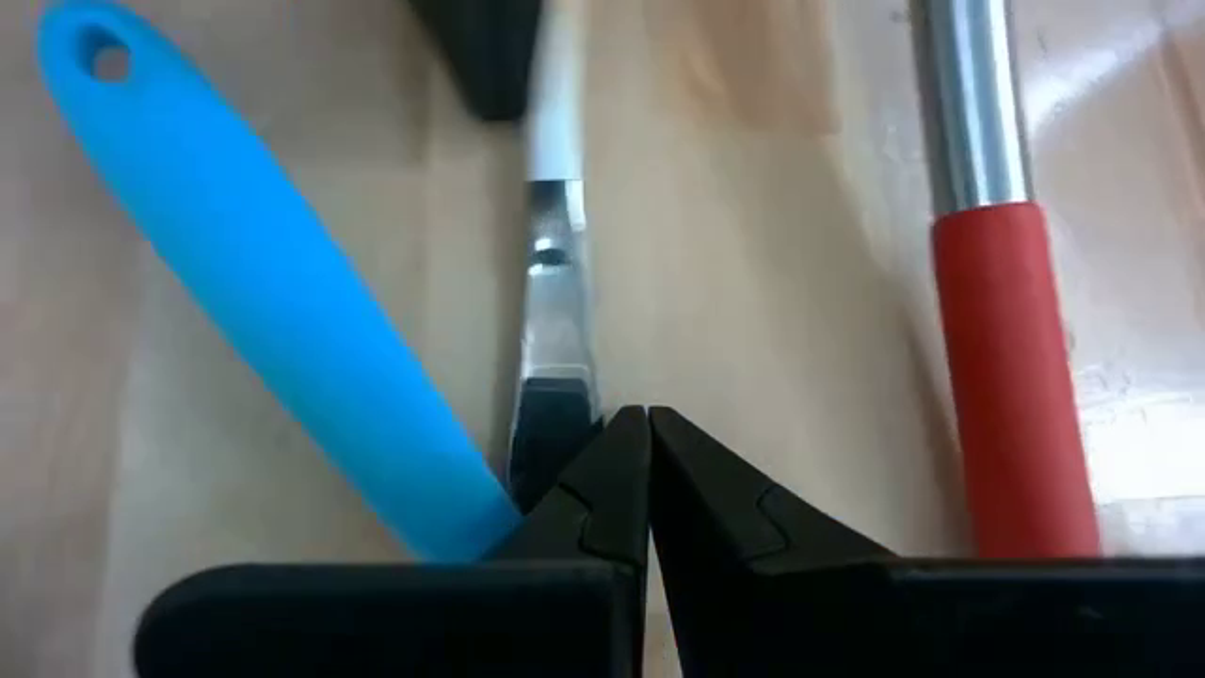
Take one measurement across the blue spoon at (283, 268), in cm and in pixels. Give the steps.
True size ≈ 2.0 cm
Edges: (214, 321), (327, 235)
Size in pixels = √((327 − 214)² + (321 − 235)²) = 142 px
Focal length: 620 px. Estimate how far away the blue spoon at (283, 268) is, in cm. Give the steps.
Distance from the camera = focal length × true size ÷ size in pixels = 620 × 2.0 ÷ 142 = 8.7 cm
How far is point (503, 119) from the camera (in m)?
0.108
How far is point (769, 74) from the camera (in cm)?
12.1
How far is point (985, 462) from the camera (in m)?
0.101
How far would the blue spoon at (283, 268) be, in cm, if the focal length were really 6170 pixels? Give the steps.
Distance from the camera = focal length × true size ÷ size in pixels = 6170 × 2.0 ÷ 142 = 86.9 cm
